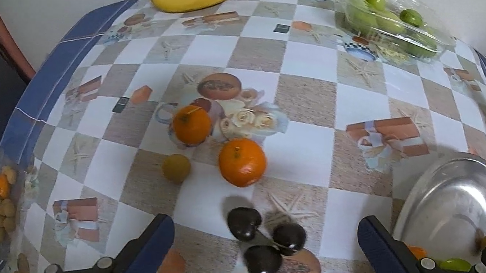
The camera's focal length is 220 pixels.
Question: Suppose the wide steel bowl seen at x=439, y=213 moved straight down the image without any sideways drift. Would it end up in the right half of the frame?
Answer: yes

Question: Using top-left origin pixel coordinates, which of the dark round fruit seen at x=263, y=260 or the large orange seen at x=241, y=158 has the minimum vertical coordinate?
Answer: the large orange

